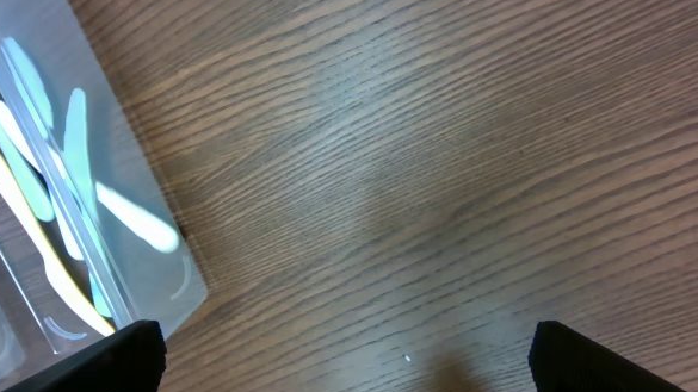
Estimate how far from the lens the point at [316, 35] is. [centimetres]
Roughly 26 centimetres from the viewpoint.

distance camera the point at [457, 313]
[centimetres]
About 27 centimetres.

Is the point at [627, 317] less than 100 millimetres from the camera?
Nope.

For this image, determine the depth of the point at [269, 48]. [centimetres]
Looks like 27 centimetres.

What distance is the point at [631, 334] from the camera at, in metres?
The depth is 0.26 metres.

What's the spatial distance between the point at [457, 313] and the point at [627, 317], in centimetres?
Approximately 11 centimetres.

